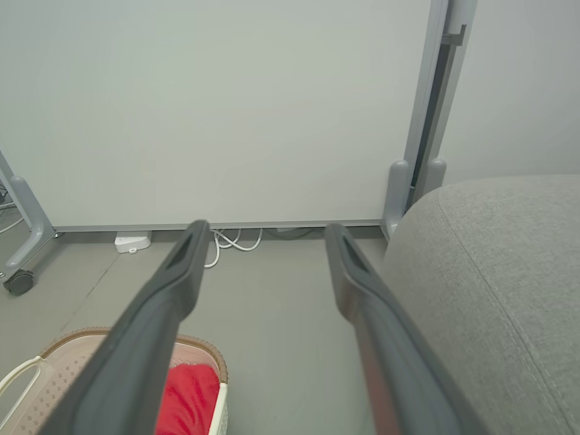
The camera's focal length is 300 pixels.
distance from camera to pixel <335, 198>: 728 mm
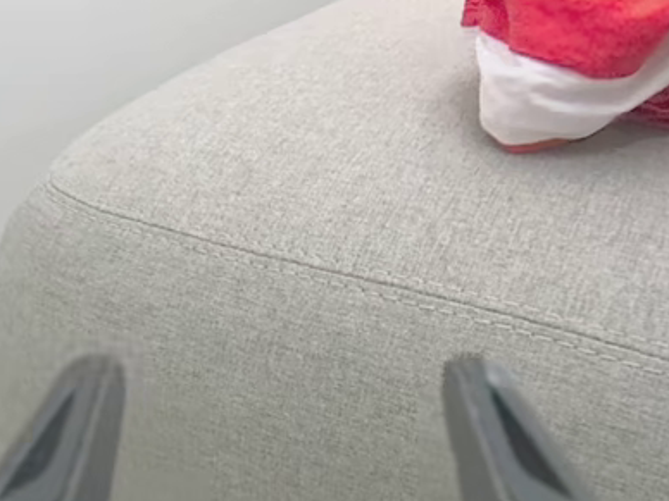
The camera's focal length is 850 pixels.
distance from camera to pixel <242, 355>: 307 mm
